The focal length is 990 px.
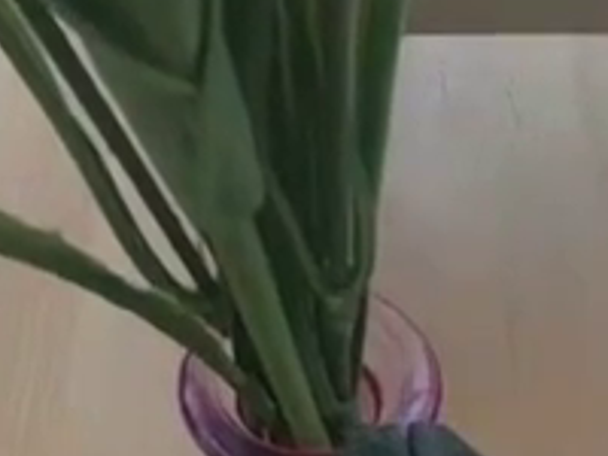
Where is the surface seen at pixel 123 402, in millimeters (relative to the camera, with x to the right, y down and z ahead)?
(-55, 53, 294)

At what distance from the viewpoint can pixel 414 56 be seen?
17.00 inches

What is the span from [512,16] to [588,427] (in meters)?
0.146

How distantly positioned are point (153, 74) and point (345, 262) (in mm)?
38

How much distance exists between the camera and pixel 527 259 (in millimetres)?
342

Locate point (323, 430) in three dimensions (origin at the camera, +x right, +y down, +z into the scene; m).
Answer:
(0.002, 0.025, 0.119)

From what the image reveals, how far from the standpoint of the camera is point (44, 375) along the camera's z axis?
0.301 metres

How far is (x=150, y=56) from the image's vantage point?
75mm

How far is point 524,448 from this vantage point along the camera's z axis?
0.937 ft

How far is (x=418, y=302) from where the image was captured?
32.7 centimetres

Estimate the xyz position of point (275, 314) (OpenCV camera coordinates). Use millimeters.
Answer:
(-3, 9, 103)

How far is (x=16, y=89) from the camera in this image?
1.333ft

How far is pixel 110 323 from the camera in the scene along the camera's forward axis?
31.7 centimetres

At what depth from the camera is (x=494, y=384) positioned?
0.303 meters
